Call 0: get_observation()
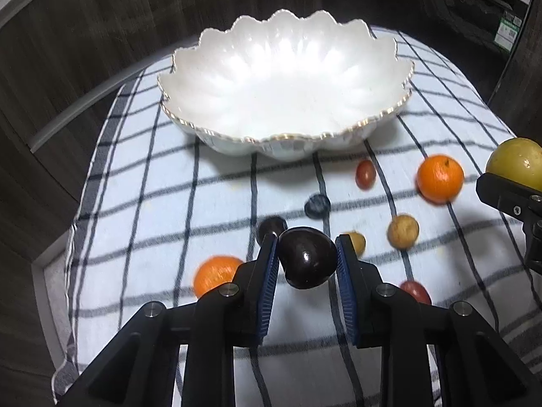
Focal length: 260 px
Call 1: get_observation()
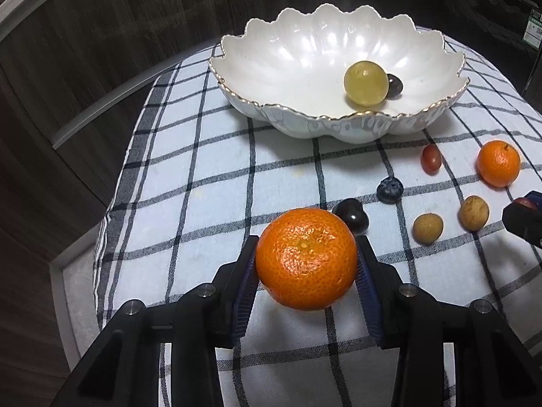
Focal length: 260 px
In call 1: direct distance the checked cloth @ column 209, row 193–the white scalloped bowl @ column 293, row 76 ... 18.8 cm.
